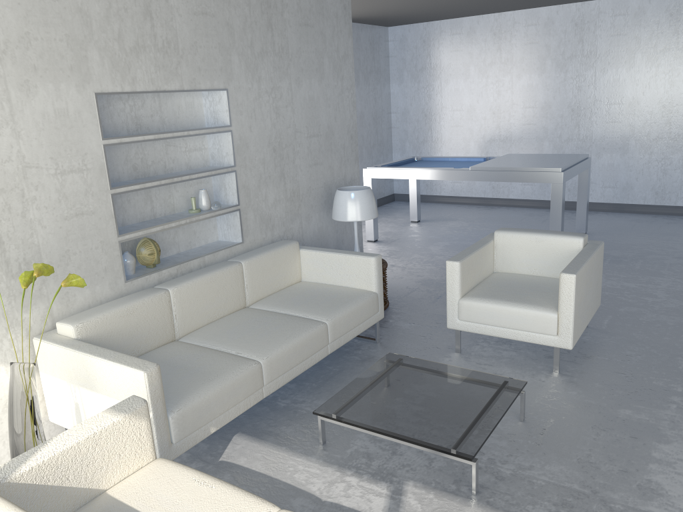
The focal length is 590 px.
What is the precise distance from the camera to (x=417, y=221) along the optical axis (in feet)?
24.5

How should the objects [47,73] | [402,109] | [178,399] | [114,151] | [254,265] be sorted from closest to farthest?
[178,399]
[47,73]
[114,151]
[254,265]
[402,109]

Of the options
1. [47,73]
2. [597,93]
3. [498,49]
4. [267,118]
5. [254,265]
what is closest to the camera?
[47,73]

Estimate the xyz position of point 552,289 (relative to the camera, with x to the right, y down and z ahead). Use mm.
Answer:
(1281, 200, 3589)

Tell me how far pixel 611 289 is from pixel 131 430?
12.8 feet

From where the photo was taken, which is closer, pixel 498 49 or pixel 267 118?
pixel 267 118

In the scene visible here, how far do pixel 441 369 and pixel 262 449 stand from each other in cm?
99

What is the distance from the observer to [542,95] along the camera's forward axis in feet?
24.6

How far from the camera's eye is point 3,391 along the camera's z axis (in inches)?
106

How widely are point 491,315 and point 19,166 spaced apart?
2.57 m

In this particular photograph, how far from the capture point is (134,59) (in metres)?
3.09

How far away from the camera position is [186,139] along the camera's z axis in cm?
371

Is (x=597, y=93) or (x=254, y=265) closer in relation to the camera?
(x=254, y=265)

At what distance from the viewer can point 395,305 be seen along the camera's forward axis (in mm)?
4590

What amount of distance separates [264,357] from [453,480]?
1055mm

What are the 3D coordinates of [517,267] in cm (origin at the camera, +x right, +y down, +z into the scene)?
(117, 7, 393)

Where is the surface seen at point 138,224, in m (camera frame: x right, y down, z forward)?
(-1.17, -0.18, 3.42)

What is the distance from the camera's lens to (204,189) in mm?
3746

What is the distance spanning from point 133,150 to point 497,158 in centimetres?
410

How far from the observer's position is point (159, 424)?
2.39m

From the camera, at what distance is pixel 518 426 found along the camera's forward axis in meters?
2.85

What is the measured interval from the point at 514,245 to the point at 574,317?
0.79m

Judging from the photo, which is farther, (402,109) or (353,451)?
(402,109)
